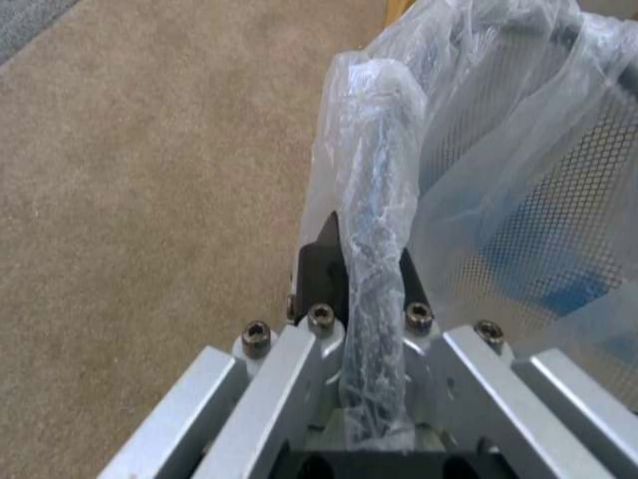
**Question:** am i right that the surface at x=560, y=112 is further from camera than the surface at x=468, y=250
**Answer:** No

**Question:** am i right that the surface at x=38, y=160 is further from camera than the surface at x=121, y=76
**Answer:** No

**Question:** am i right that the surface at x=28, y=388 is further from camera than the surface at x=617, y=369
**Answer:** Yes

**Question:** Measure the surface at x=121, y=76 to the surface at x=529, y=307, straight line. Tell me briefly.
**Answer:** The surface at x=529, y=307 lies at a distance from the surface at x=121, y=76 of about 59.2 cm.

